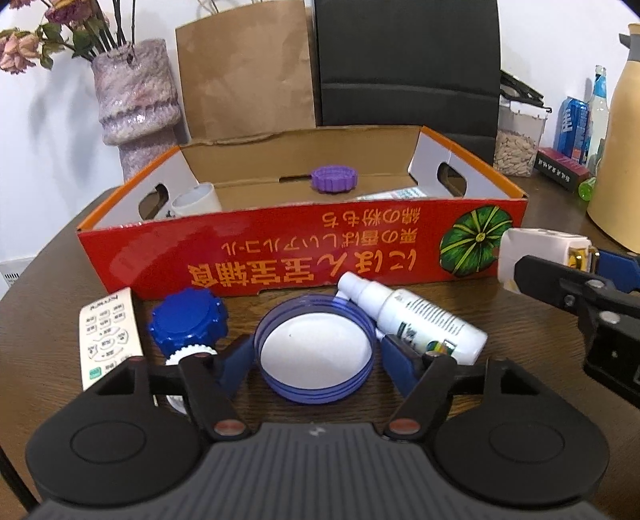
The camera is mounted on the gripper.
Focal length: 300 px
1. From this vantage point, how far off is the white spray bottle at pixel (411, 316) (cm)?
15.5 centimeters
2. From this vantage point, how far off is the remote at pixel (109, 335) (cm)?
15.6 centimeters
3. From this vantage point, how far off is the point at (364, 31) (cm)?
28.4 centimeters
